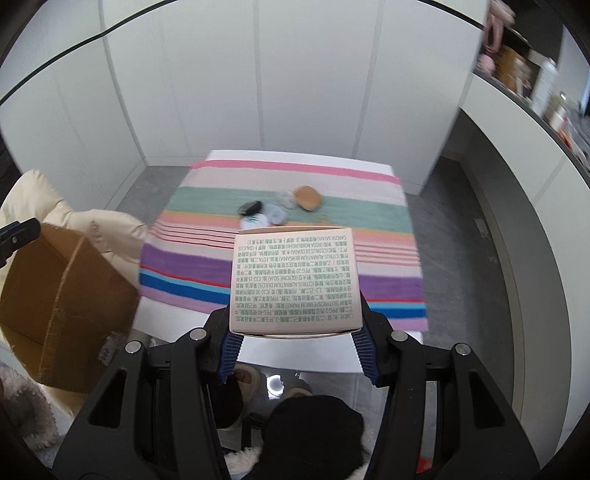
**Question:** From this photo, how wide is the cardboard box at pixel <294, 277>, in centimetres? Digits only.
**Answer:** 5.2

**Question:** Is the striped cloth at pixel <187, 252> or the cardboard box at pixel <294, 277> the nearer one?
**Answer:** cardboard box

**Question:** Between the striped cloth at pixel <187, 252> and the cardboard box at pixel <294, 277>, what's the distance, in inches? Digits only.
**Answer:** 16.4

